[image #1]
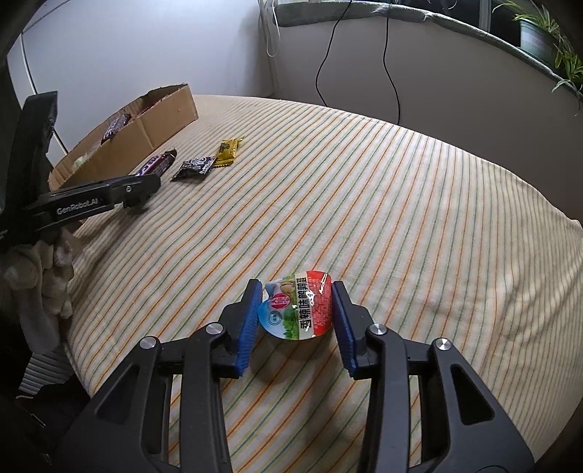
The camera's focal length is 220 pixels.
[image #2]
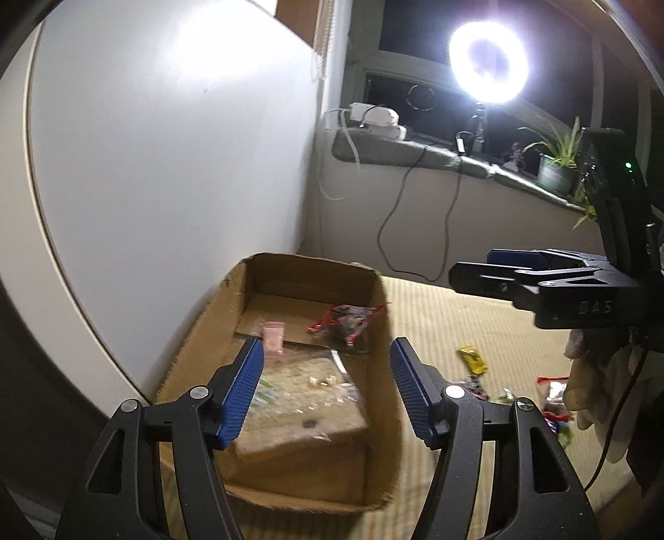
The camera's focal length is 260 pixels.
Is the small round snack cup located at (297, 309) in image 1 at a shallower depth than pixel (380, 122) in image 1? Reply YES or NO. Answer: YES.
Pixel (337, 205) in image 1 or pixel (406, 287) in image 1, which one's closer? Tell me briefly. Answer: Pixel (406, 287) in image 1 is nearer the lens.
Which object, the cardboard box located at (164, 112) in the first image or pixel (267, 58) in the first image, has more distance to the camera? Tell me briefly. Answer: pixel (267, 58) in the first image
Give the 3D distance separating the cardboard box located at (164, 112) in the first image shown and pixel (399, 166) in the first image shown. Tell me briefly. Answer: ~305 millimetres
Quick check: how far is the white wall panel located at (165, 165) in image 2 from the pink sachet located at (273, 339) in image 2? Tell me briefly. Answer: Roughly 200 millimetres in a straight line.
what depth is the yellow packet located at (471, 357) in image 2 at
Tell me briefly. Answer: Close to 270 millimetres.
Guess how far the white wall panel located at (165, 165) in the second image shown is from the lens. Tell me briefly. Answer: Estimated at 160 millimetres.
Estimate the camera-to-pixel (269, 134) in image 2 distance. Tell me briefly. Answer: Roughly 335 millimetres from the viewpoint.
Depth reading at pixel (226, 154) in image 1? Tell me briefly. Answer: 217 millimetres from the camera.
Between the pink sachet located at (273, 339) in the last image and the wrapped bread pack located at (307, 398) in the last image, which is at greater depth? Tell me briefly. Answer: The pink sachet is farther.
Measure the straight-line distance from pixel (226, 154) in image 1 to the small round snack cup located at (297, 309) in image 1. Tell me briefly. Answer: Somewhere around 179 millimetres.
